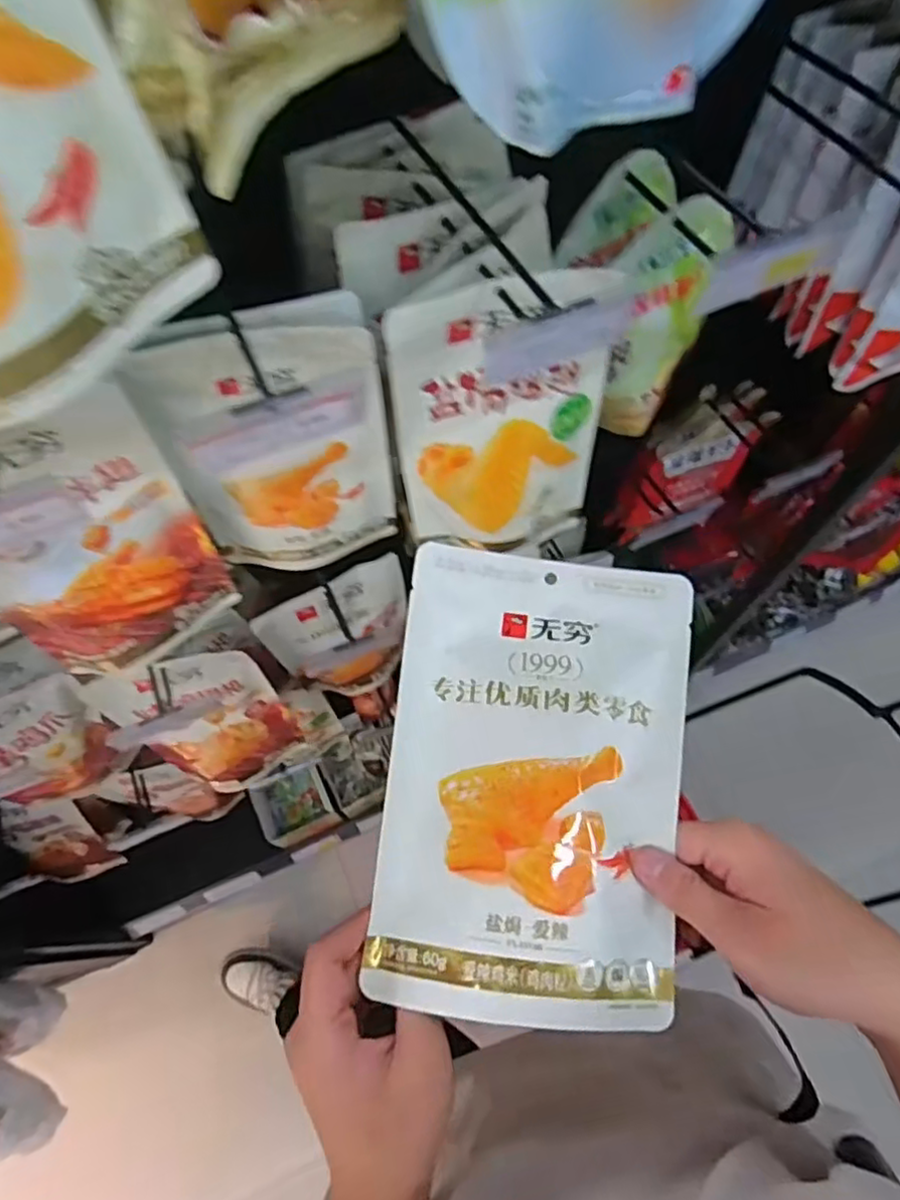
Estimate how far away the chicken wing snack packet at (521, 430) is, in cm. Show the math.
Opposite edges: (503, 276), (501, 546)
True size: about 21.3 cm
Size in the image = sqrt((503 - 501)^2 + (546 - 276)^2) = 270 px
Focal length: about 660 px
Distance from the camera = focal length * true size / size in the image = 660 * 21.3 / 270 = 52.1 cm
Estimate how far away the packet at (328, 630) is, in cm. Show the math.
Opposite edges: (255, 636), (401, 561)
True size: about 20.4 cm
Size in the image = sqrt((401 - 255)^2 + (636 - 561)^2) = 164 px
Distance from the camera = focal length * true size / size in the image = 660 * 20.4 / 164 = 82.1 cm
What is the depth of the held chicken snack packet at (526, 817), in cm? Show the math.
Opposite edges: (526, 557), (526, 1029)
True size: about 26.4 cm
Size in the image = 1029 - 557 = 472 px
Distance from the camera = focal length * true size / size in the image = 660 * 26.4 / 472 = 36.9 cm
